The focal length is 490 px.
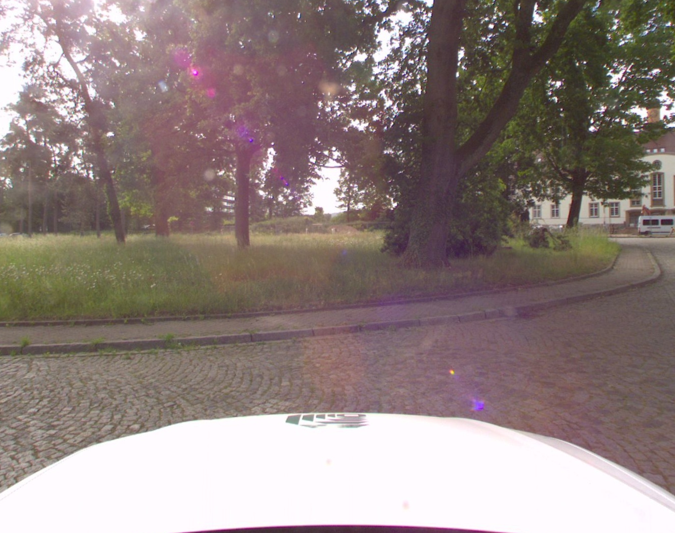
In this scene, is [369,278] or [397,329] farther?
[369,278]

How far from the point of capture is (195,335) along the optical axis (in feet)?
24.5

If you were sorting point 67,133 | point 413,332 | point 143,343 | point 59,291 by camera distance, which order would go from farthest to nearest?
point 67,133, point 59,291, point 413,332, point 143,343

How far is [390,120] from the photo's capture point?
1287 cm

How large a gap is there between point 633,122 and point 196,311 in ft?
114

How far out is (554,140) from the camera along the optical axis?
17.9 meters

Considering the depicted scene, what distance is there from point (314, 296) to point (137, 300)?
3.37 meters

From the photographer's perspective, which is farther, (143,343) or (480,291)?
(480,291)

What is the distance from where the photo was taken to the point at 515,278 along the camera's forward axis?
1261 centimetres

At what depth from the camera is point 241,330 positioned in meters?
7.72

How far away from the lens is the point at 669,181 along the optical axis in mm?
77201

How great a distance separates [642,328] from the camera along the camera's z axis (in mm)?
7598

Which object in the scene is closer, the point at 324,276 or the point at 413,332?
the point at 413,332

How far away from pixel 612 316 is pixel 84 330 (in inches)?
349

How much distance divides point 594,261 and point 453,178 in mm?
6370

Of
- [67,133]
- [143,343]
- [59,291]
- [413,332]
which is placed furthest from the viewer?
[67,133]

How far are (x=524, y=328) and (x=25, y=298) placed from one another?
8615 mm

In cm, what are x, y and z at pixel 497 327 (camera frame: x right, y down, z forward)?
(252, 94, 804)

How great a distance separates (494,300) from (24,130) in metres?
70.5

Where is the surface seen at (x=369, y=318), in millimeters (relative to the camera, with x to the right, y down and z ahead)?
(520, 866, 8569)

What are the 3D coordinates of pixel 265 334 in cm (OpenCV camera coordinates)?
(-113, 102, 766)

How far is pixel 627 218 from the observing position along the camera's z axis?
80.5 m

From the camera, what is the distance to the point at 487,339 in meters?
7.18
